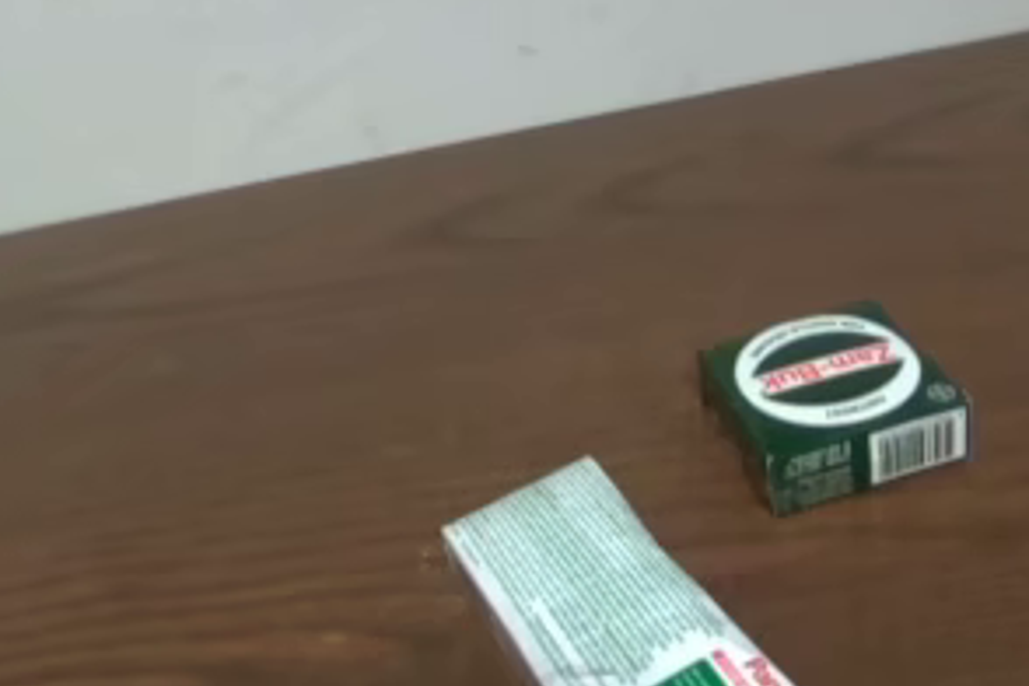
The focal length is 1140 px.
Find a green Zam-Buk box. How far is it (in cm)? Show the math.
Pixel: (845, 411)
Edge pixels: (732, 436), (939, 370)
Span in pixels = √((939 − 732)² + (436 − 370)²) = 217 px
Real span ≈ 6.5 cm
Depth = focal length × real span ÷ span in pixels = 1140 × 6.5 ÷ 217 = 34.1 cm
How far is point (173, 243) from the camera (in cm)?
58.2
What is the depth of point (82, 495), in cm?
41.5
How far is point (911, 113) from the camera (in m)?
0.54
